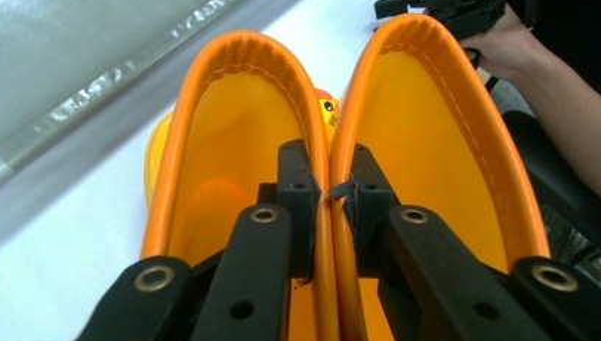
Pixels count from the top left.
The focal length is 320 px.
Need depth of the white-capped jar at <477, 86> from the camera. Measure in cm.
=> Can't see any white-capped jar
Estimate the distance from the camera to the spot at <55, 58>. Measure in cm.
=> 30.3
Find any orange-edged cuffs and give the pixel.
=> <348, 128>
